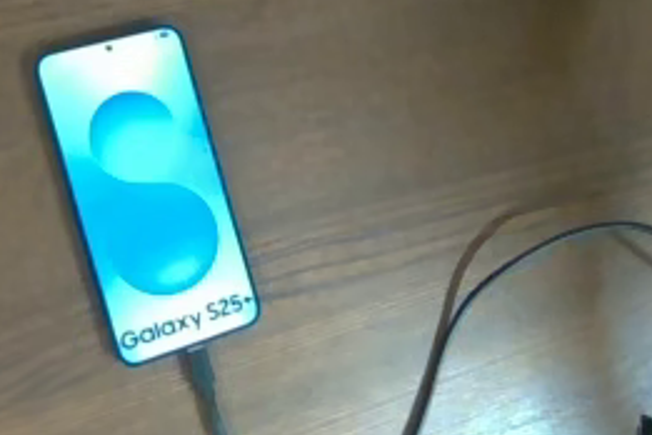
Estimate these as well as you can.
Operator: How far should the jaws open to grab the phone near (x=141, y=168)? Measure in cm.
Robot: 7.3 cm wide.
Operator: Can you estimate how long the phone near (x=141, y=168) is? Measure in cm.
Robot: My estimate is 15.6 cm.
